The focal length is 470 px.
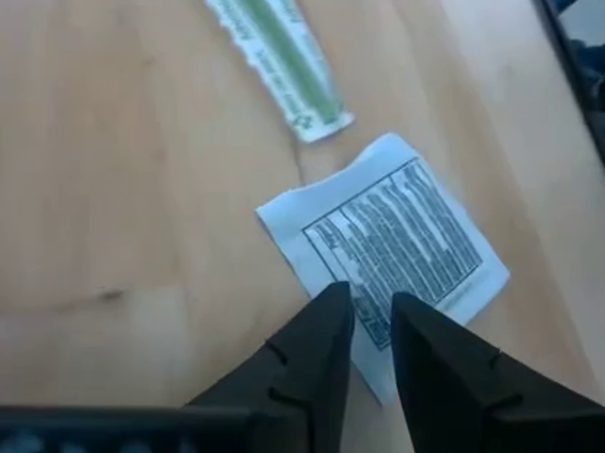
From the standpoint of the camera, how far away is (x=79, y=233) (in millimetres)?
90

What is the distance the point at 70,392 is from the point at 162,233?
33 millimetres

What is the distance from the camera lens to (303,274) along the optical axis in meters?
0.109

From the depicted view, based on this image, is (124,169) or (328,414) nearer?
(328,414)

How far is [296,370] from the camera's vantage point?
0.224ft

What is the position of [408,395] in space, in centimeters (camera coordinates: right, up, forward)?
(2.0, -3.2, 8.9)

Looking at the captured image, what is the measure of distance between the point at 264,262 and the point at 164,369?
0.099 ft

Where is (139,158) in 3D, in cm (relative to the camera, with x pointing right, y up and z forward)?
(-3.4, 1.4, 9.8)

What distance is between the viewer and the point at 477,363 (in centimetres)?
7.0

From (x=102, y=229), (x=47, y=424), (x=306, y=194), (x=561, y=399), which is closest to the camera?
(x=47, y=424)

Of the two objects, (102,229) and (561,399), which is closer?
(561,399)

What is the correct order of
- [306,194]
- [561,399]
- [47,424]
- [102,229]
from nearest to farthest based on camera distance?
[47,424] → [561,399] → [102,229] → [306,194]

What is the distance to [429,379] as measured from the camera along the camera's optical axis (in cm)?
7.8

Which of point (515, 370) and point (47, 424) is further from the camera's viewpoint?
point (515, 370)

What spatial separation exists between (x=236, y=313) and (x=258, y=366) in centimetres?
3.0

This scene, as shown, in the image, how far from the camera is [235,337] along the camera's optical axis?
98 millimetres

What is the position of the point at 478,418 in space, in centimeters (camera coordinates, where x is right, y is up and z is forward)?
(2.3, -2.5, 6.0)

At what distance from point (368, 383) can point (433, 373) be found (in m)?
0.035

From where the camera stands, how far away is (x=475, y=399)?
0.200 ft

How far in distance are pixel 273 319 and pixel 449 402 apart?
44 millimetres

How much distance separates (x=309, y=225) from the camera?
0.113m

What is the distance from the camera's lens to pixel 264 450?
0.041 meters

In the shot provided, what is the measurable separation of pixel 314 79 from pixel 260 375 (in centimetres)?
8.1
